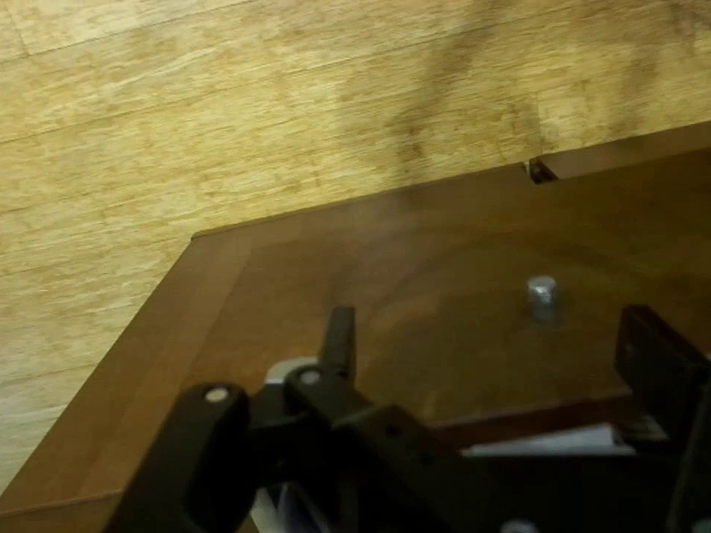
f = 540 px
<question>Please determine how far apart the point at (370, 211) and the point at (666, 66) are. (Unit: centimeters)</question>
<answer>64.1</answer>
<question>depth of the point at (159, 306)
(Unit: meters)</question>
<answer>0.903</answer>
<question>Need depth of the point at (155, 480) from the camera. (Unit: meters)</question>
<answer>0.090</answer>
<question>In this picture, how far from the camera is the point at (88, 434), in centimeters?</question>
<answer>63.2</answer>
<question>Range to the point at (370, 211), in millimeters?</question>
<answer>1066</answer>
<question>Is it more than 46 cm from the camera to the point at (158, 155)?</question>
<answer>Yes.</answer>
